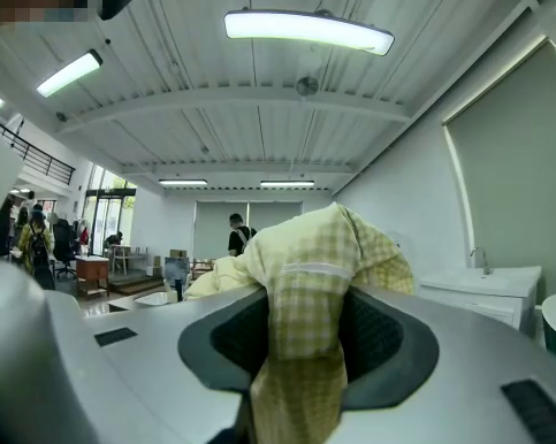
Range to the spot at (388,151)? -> ~238 centimeters
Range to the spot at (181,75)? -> ~140 centimeters
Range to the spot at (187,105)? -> ~159 centimeters
